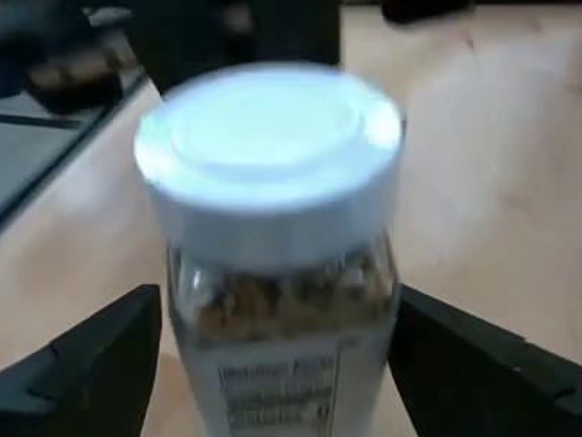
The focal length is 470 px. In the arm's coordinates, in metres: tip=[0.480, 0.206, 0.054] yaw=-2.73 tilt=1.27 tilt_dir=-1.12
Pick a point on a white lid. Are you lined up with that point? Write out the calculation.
White lid: at (269, 141)
Where the gripper would land if lowered vertically: (274, 311)
Gap right in the picture ≈ 0.001 m
Gap up in the picture ≈ -0.009 m, after correcting for the viewing angle (in raw pixels, the point is above the landing spot)
Picture right, in the arm's axes = (cos(yaw), sin(yaw)) = (cos(-2.73), sin(-2.73)) = (-0.916, -0.400)
Picture up, in the arm's axes = (-sin(yaw), cos(yaw)) = (0.400, -0.916)
Move = gap right × picture right + gap up × picture up = 0.001 × (-0.916, -0.400) + (-0.009) × (0.400, -0.916) = (-0.005, 0.008) m
Goal = tip + move = (0.480, 0.206) + (-0.005, 0.008) = (0.475, 0.214) m
Length of the move = √((-0.005)² + 0.008²) = 0.009 m
Lined up (within 0.02 m)? 0.009 < 0.02, so yes
